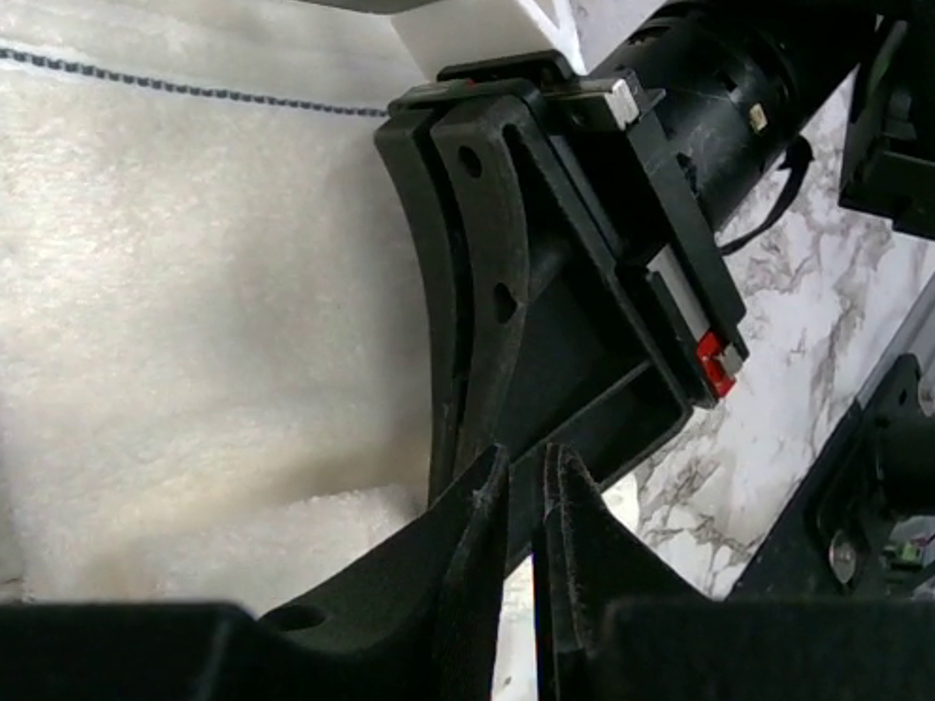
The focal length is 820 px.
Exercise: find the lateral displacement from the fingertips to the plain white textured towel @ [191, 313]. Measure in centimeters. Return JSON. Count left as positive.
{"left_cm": 8.9}
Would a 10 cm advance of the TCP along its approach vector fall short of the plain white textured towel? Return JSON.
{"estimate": false}
